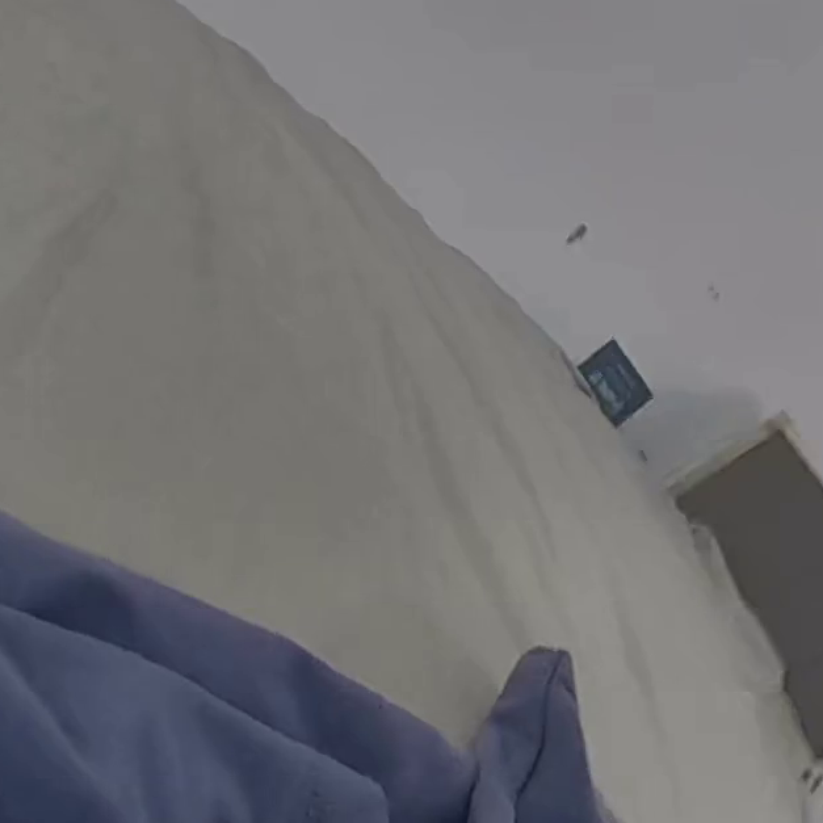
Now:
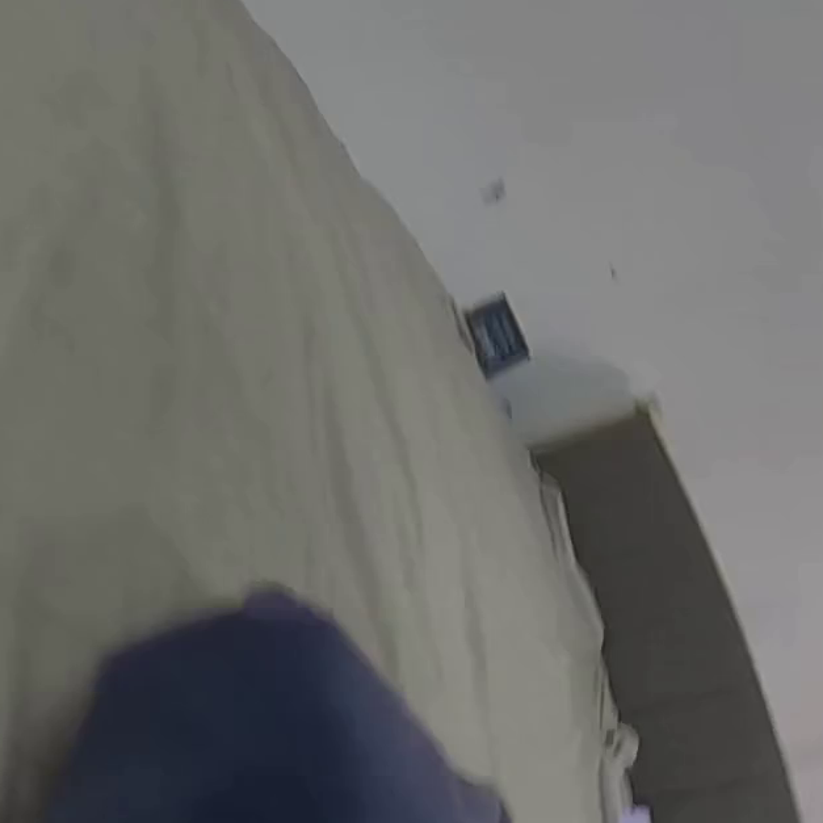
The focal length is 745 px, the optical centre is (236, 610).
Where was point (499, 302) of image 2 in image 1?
[610, 347]
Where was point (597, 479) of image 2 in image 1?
[746, 509]
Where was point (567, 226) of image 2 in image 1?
[657, 255]
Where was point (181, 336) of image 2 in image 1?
[206, 318]
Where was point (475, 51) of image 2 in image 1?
[520, 99]
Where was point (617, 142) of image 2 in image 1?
[681, 156]
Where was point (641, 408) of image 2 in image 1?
[775, 429]
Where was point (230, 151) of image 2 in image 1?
[265, 191]
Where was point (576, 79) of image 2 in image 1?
[624, 102]
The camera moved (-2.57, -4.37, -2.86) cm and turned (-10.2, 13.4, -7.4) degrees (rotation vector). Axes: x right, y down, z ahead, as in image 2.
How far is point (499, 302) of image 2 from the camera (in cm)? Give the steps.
Same point in image 1: (610, 347)
Lens distortion: too large to triangulate
Depth by eye ≈ 127.3 cm
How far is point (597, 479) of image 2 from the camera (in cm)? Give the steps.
Same point in image 1: (746, 509)
Lens distortion: too large to triangulate
Depth by eye ≈ 137.4 cm
